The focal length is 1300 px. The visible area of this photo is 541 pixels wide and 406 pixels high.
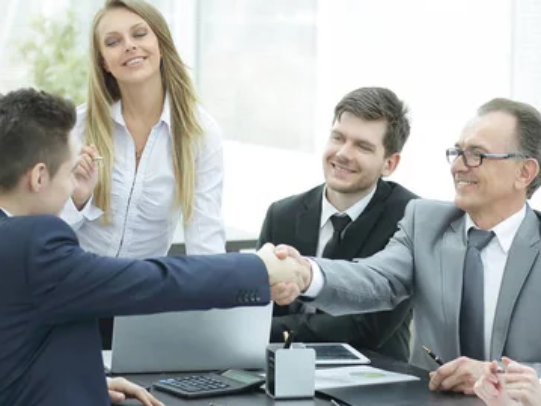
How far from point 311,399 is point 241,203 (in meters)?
5.00

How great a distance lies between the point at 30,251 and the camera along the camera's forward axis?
98.7 inches

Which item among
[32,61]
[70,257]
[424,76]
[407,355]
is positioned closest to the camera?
[70,257]

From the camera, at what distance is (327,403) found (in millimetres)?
2890

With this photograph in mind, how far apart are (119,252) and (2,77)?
3.61 metres

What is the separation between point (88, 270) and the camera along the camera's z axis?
8.33 ft

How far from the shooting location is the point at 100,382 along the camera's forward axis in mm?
2584

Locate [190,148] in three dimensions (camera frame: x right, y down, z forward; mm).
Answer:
(-241, -164, 3911)

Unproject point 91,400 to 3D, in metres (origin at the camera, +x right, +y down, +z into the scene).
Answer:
(-0.35, 0.39, 2.56)

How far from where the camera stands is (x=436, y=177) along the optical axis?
581 cm

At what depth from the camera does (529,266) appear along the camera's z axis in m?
3.33

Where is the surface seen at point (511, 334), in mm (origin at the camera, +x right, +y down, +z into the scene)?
(618, 336, 3324)

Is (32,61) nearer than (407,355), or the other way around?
(407,355)

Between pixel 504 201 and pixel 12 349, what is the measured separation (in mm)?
1468

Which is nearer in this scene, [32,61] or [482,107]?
[482,107]

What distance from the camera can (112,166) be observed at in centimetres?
389

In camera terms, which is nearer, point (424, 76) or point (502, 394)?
point (502, 394)

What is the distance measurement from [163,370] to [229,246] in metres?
2.09

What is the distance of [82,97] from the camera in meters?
7.26

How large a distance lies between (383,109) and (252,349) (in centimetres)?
107

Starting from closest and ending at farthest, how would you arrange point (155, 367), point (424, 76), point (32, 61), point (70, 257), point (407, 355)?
point (70, 257) < point (155, 367) < point (407, 355) < point (424, 76) < point (32, 61)

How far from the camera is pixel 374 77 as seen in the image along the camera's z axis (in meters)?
6.32

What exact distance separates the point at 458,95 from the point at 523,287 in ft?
7.89
